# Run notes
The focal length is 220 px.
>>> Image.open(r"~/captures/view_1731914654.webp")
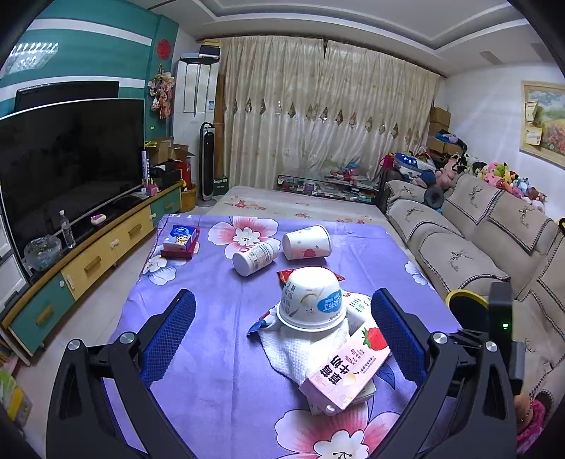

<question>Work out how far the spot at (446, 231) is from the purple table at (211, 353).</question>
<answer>around 177.9 cm</answer>
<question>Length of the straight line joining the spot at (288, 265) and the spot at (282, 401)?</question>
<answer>around 27.6 cm</answer>
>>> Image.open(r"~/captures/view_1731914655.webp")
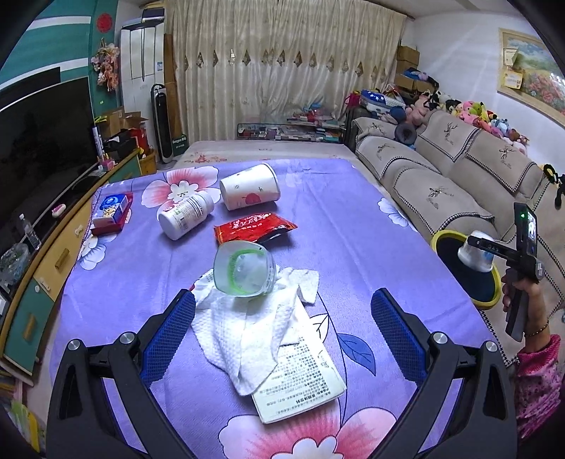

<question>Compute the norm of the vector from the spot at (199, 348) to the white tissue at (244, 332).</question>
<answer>around 6.4 cm</answer>
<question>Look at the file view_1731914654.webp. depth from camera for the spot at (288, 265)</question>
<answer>around 43.9 cm</answer>
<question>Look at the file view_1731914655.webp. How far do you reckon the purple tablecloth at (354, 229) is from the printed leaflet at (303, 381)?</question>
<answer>around 25.3 cm</answer>
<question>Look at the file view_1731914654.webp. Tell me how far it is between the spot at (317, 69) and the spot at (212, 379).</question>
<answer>around 307.6 cm</answer>
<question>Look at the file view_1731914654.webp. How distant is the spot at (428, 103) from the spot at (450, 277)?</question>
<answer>around 255.5 cm</answer>
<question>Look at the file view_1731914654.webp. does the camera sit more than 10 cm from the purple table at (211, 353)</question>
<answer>yes</answer>
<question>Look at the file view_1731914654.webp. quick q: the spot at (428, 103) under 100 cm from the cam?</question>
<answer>no</answer>
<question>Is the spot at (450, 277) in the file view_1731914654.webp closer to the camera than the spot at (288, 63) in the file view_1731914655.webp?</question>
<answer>yes</answer>
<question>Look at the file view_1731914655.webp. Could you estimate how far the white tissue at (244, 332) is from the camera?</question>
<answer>around 16.9 cm</answer>
